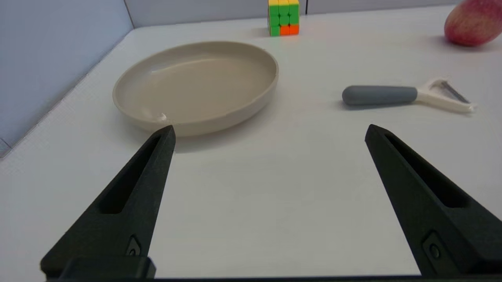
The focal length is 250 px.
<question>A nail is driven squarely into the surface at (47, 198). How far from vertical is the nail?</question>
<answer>About 0 degrees.</answer>
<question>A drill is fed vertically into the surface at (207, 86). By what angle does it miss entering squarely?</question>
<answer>About 2 degrees.</answer>
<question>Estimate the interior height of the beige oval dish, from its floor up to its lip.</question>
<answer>About 2.9 centimeters.</answer>
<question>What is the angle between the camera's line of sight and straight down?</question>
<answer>About 48 degrees.</answer>
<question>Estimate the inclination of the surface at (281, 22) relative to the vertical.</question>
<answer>About 1 degree.</answer>
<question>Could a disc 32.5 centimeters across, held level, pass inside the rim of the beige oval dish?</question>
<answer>No.</answer>
